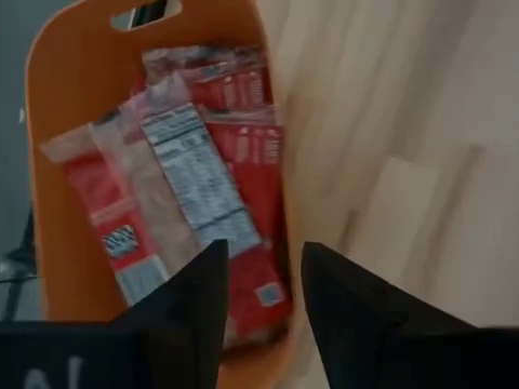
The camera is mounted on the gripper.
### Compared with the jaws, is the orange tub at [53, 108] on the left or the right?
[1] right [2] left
2

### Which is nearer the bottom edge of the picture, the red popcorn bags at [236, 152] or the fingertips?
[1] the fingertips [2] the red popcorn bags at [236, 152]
1

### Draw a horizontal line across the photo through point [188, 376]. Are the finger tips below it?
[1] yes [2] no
2

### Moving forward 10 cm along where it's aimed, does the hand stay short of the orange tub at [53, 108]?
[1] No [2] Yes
2

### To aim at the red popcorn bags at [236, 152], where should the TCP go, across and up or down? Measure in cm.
left 1.2 cm, then up 0.4 cm

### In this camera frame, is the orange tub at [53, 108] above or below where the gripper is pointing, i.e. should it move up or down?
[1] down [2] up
2

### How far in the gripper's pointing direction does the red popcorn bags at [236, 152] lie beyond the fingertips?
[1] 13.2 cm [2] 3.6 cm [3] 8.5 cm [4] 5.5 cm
1

